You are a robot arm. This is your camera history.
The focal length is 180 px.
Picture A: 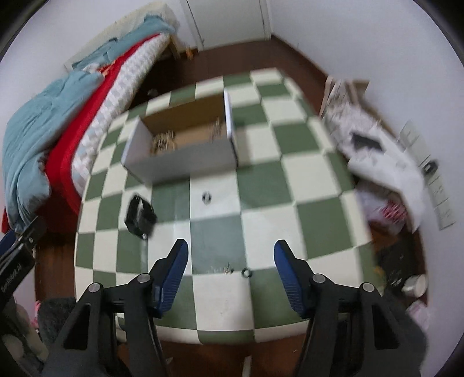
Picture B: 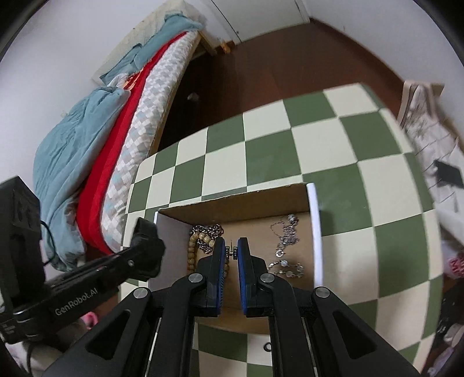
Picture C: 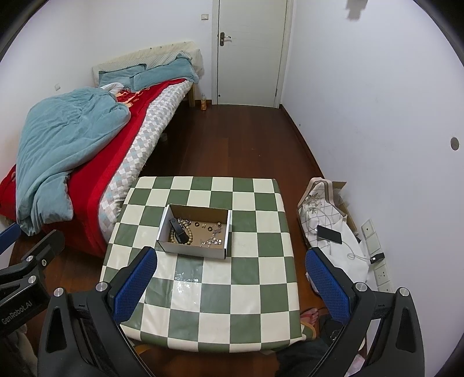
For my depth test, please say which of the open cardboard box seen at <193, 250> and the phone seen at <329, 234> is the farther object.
The phone.
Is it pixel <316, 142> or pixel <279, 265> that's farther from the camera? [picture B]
Pixel <316, 142>.
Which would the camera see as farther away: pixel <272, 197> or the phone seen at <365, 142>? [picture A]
The phone seen at <365, 142>.
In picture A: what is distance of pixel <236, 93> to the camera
36.2 cm.
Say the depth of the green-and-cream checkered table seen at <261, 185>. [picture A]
25.5 cm.
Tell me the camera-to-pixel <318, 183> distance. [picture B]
19.2 cm.
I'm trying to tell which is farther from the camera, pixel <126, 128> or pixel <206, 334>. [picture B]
Pixel <126, 128>.
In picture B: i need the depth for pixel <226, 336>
17.4 cm.
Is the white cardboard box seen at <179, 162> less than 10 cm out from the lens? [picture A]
No.
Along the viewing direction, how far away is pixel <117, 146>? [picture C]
71.5 cm.
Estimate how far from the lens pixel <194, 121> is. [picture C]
183.1 cm.
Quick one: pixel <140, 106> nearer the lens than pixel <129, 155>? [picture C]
No.
